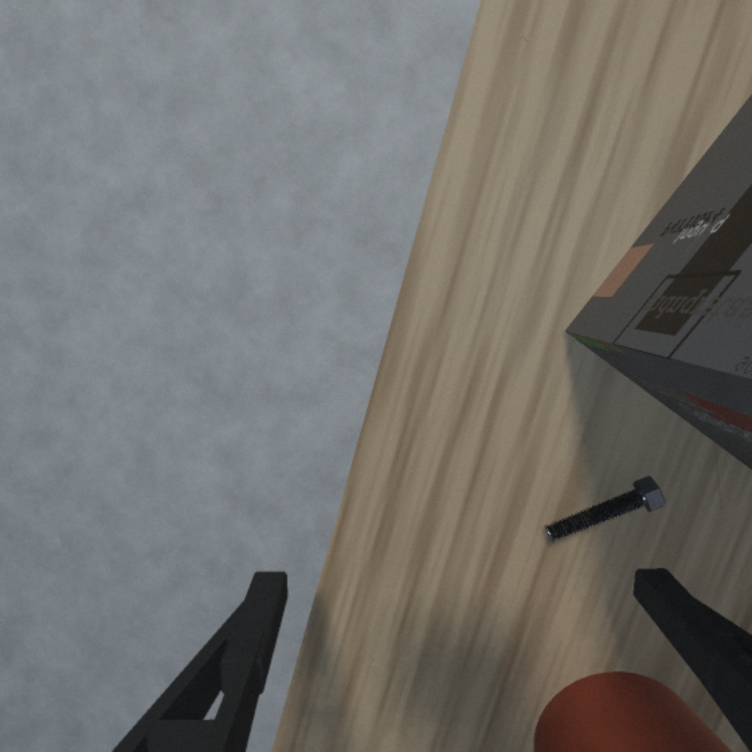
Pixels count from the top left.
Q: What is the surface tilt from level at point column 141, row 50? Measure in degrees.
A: about 0°
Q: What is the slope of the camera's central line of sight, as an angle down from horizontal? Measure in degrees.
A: about 81°
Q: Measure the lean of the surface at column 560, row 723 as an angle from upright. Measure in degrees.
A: about 9°
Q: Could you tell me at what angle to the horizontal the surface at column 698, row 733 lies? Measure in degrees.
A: about 81°
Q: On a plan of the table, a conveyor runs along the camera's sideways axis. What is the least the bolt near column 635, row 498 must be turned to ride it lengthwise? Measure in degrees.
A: about 25°
